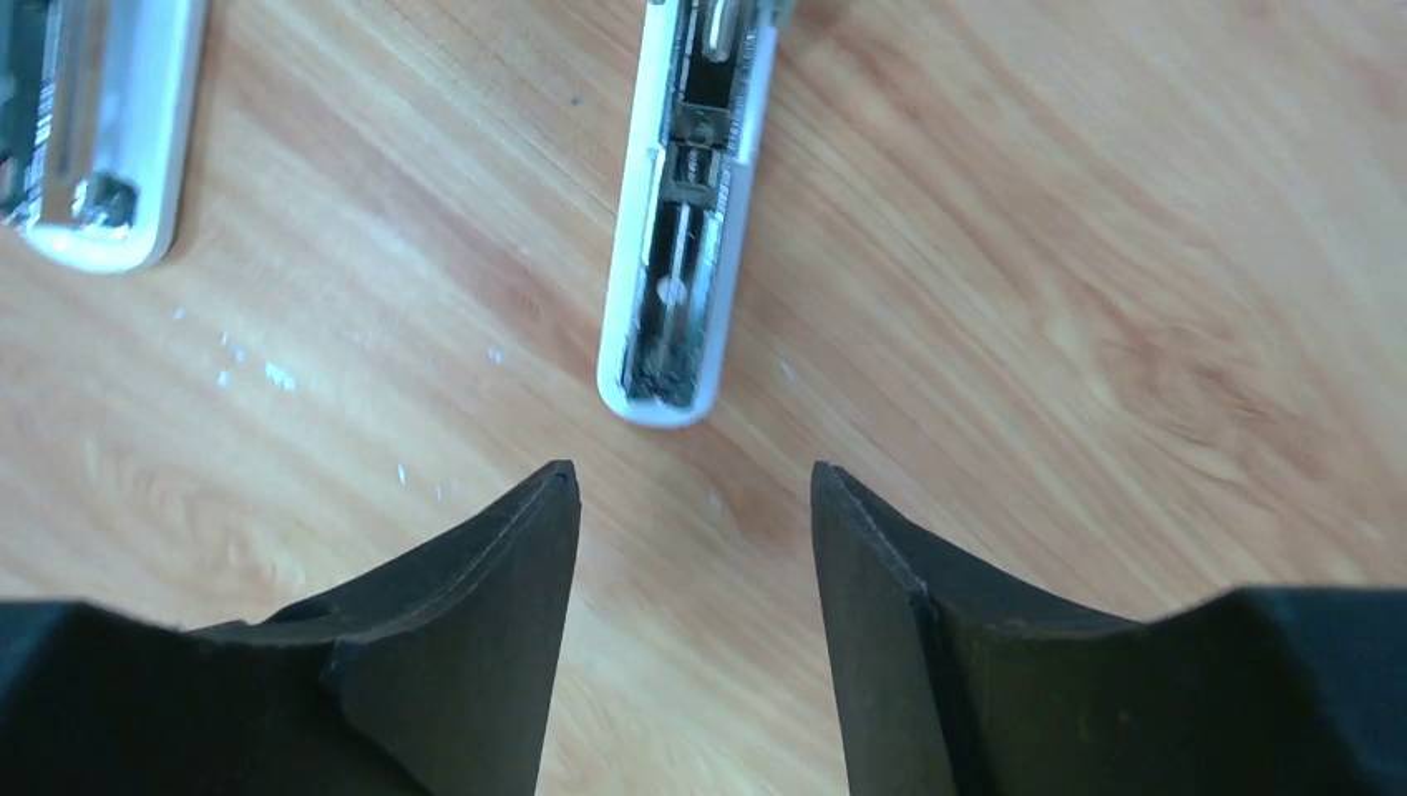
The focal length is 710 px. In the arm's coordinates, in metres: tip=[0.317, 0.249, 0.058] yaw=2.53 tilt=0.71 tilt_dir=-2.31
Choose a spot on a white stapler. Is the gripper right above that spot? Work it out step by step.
White stapler: at (710, 37)
Going straight down, the gripper lands at: (660, 437)
Error right in the image ≈ 0.010 m
Error up in the image ≈ 0.088 m
Image right, in the arm's axes = (cos(yaw), sin(yaw)) = (cos(2.53), sin(2.53)) = (-0.819, 0.574)
Image up, in the arm's axes = (-sin(yaw), cos(yaw)) = (-0.574, -0.819)
Move = error right × image right + error up × image up = 0.010 × (-0.819, 0.574) + 0.088 × (-0.574, -0.819) = (-0.059, -0.066) m
Goal = tip + move = (0.317, 0.249) + (-0.059, -0.066) = (0.258, 0.183) m
Distance to move = √((-0.059)² + (-0.066)²) = 0.089 m
Lined up (within 0.02 m)? 0.089 ≥ 0.02, so no
